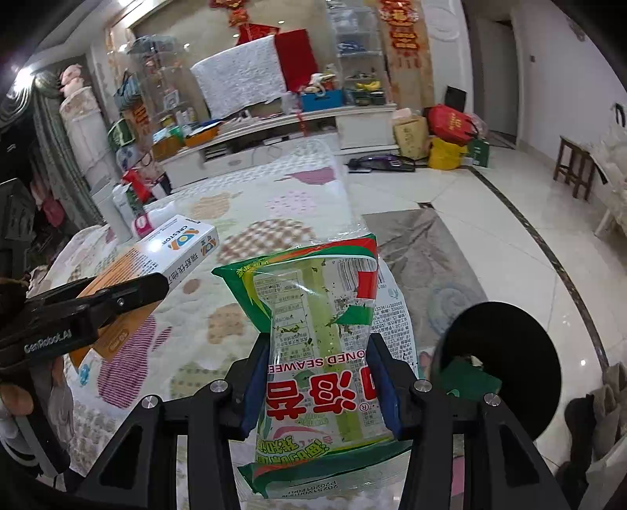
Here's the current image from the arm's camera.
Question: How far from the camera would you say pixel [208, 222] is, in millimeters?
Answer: 380 millimeters

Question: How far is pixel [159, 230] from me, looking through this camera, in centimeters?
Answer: 18 centimeters

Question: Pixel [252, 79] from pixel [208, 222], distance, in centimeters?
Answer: 184 centimeters

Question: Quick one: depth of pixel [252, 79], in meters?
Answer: 1.39 meters

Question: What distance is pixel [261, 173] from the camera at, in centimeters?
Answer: 50 centimeters

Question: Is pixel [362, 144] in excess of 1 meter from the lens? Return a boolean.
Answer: true

